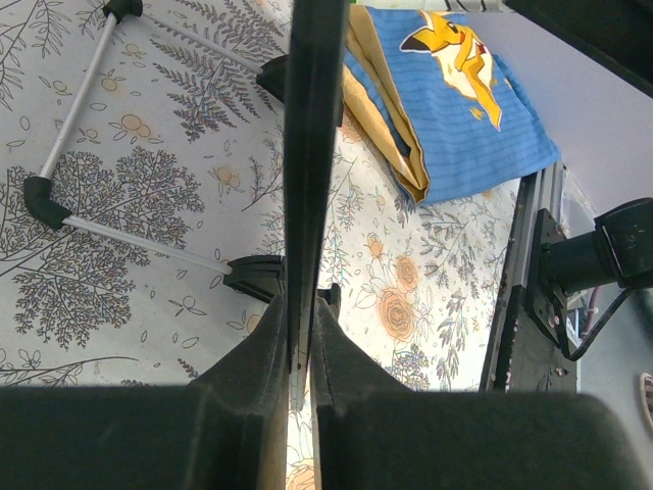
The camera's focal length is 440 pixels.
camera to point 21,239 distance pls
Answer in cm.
I'd estimate 18.3 cm.
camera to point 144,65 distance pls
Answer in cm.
I'd estimate 25.7 cm.
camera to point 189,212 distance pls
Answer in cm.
I'd estimate 24.4 cm.
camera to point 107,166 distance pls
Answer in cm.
I'd estimate 22.0 cm.
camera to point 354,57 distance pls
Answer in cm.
I'd estimate 39.4 cm.
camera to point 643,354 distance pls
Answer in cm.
I'd estimate 70.5 cm.
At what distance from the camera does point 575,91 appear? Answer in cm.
Depth: 70.4 cm.
